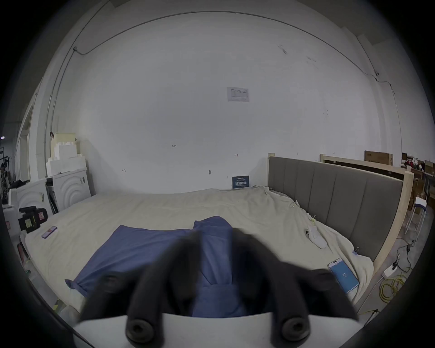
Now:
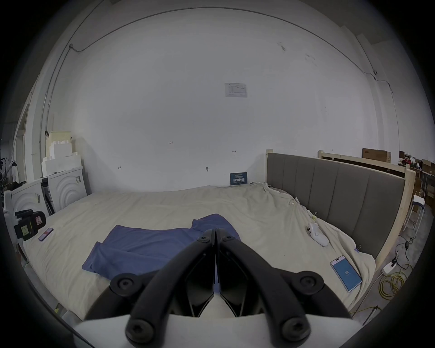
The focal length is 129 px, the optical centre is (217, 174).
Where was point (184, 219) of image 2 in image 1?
[187, 221]
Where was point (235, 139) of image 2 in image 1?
[237, 143]
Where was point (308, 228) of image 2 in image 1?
[306, 231]
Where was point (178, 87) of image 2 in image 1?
[181, 92]
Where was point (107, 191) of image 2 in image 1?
[111, 192]
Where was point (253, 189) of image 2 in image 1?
[255, 193]
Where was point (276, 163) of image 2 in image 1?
[278, 166]
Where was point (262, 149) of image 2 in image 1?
[264, 153]
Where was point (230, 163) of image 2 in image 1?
[232, 167]
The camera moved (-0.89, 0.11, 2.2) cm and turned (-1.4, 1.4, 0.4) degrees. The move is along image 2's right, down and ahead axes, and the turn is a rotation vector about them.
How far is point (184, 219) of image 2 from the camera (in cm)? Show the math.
Match in image 1: (187, 221)
Lens distortion: small
Without the rotation = (187, 221) rotated by (1.4, -1.4, -0.4) degrees = (184, 218)
Disparity in y = 218 - 219 = -1 px, too small to triangulate
Estimated depth ≈ 64.2 cm
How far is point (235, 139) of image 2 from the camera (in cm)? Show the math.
Match in image 1: (237, 143)
Lens distortion: small
Without the rotation = (237, 143) rotated by (1.4, -1.4, -0.4) degrees = (234, 140)
Disparity in x = 234 - 235 = -1 px, too small to triangulate
Estimated depth ≈ 119.3 cm
